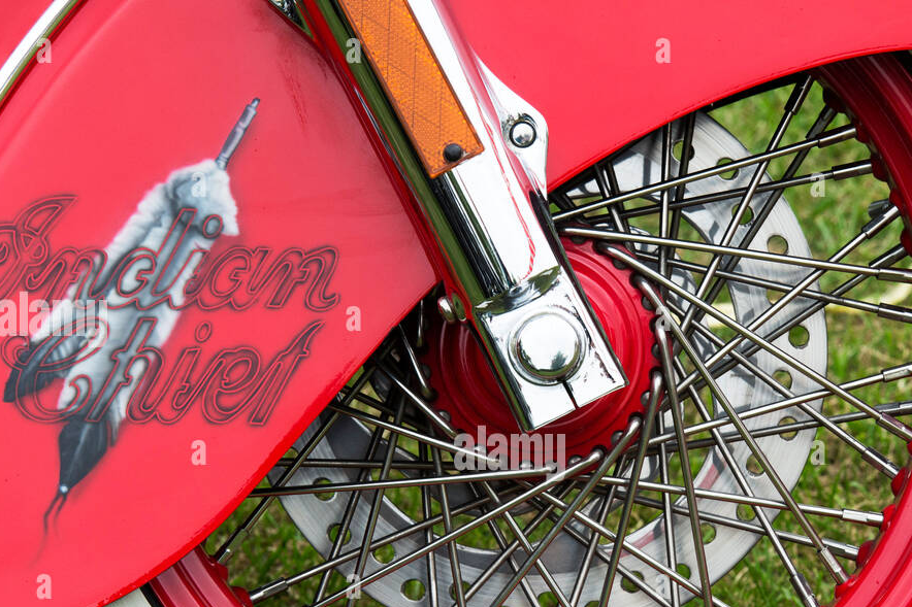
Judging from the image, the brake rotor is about 30.5 cm long.
